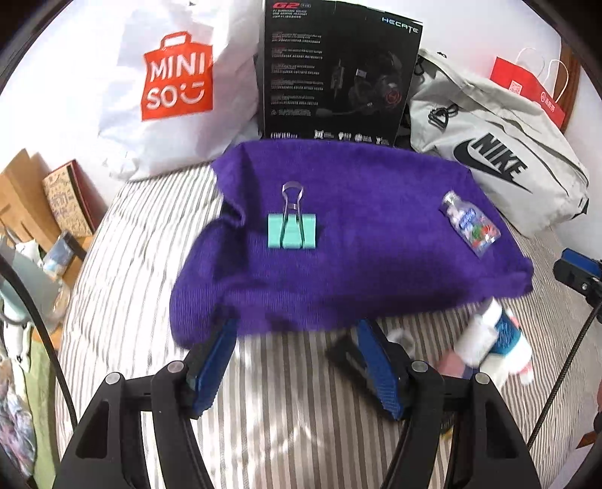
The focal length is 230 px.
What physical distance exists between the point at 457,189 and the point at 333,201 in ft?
0.666

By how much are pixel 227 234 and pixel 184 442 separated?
0.483 feet

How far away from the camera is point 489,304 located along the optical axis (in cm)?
14.5

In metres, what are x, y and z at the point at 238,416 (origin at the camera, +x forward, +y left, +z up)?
(0.127, 0.040, -0.106)

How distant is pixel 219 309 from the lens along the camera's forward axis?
0.135m

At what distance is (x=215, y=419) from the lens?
0.125 metres

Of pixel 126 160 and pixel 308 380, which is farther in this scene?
pixel 126 160

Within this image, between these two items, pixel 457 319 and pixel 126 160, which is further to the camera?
pixel 126 160

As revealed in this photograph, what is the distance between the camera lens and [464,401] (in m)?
0.056

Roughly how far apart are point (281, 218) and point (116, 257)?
18.6cm

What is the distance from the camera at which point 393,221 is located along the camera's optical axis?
0.228 m

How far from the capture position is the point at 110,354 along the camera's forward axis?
13.9 cm

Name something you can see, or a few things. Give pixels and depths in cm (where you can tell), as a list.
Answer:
- black headset box (338, 75): 22.9 cm
- purple towel (376, 259): 19.9 cm
- white Miniso bag (169, 87): 16.2 cm
- clear candy bottle (472, 222)
- teal binder clip (292, 235): 19.7 cm

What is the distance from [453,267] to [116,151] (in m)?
0.436

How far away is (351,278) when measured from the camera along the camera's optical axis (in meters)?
0.187

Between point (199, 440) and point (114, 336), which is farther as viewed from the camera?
point (114, 336)

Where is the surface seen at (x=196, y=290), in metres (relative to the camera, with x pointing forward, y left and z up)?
(0.133, 0.062, -0.018)

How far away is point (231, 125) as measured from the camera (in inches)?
9.89
